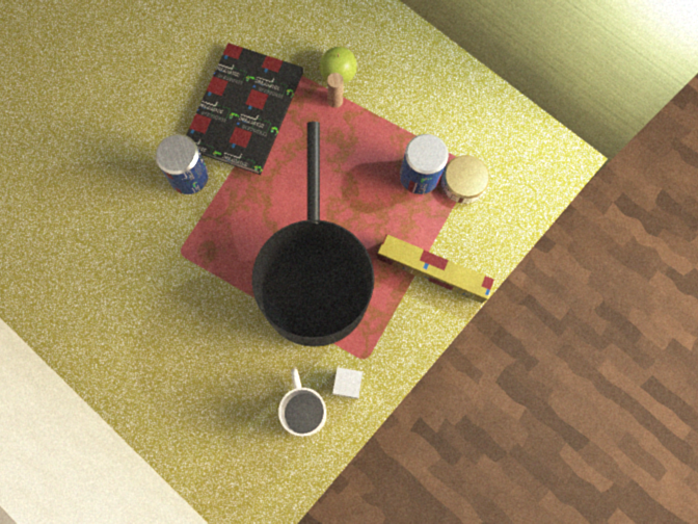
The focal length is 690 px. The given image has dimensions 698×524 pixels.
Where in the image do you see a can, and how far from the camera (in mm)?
(465, 179), 1254 mm

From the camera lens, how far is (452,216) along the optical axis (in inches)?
50.12

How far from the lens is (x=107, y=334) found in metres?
1.20

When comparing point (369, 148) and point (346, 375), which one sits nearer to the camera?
point (346, 375)

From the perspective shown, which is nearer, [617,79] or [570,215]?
[617,79]

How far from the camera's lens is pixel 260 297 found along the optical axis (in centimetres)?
118.5

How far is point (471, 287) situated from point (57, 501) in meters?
0.74

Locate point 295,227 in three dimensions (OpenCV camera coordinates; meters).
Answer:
(-0.090, -0.058, 1.156)

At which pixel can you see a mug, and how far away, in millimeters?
(301, 410), 1175 millimeters

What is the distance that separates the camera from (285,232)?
1157 millimetres

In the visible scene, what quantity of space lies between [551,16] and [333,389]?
0.74m

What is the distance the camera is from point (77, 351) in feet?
3.92

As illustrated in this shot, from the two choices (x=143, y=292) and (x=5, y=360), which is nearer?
(x=5, y=360)

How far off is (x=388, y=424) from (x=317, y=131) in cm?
119.0

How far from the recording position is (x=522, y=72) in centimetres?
138.4

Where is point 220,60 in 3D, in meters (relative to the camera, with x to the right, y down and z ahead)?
(-0.248, -0.388, 1.322)

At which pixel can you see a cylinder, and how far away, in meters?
(334,89), 1.254 meters

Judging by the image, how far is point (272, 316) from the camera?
121.4 centimetres

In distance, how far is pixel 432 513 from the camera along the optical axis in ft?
6.67

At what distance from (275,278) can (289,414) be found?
0.24 m
